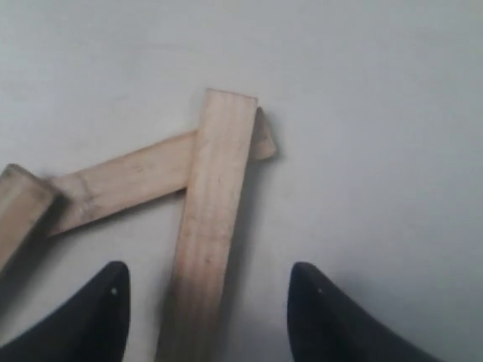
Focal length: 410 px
[request] Before approaching the stick near column 225, row 131, how far must I move horizontally and vertically to be lined up?
[A] right 0.2 in, up 1.6 in
[B] right 0.2 in, down 1.6 in
[reply] [A]
[request] Suppose you drive the end effector forward by 0.65 in. Would you still come up short of the stick near column 225, row 131?
[A] Yes
[B] No
[reply] [A]
